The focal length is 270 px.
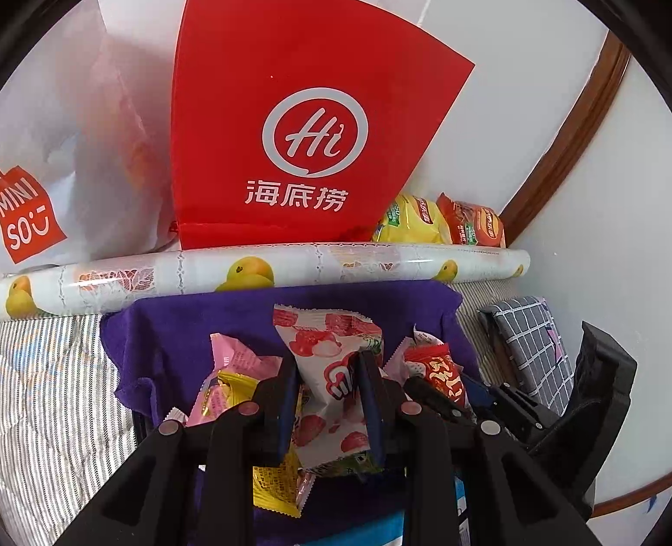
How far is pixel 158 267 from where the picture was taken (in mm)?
182

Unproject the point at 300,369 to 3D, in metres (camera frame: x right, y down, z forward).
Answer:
(-0.014, 0.039, 0.102)

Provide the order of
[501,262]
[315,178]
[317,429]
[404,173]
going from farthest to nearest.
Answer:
[501,262] → [404,173] → [315,178] → [317,429]

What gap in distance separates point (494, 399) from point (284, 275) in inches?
8.27

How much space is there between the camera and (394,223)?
1.145ft

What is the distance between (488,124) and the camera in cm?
36.3

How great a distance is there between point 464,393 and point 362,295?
0.465 feet

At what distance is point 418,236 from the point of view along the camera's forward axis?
0.368 m

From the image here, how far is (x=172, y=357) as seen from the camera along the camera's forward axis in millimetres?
186

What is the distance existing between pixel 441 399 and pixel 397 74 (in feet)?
0.784

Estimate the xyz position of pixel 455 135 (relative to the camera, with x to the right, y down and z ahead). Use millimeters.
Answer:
(200, -234, 372)

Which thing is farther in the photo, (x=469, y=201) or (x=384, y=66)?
(x=469, y=201)

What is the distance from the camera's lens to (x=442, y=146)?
15.21 inches

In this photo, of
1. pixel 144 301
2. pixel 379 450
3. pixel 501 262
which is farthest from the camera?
pixel 501 262

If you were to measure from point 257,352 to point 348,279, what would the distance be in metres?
0.112

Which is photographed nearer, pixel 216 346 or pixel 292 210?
pixel 216 346

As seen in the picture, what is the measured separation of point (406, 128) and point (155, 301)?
0.259m

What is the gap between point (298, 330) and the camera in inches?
4.55

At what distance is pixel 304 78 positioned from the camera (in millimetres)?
147

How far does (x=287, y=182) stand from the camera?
22.4 centimetres

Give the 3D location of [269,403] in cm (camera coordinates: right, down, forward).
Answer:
(-2.2, 4.2, 7.7)

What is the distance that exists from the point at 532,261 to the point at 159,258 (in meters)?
0.749

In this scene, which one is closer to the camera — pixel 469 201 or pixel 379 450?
pixel 379 450
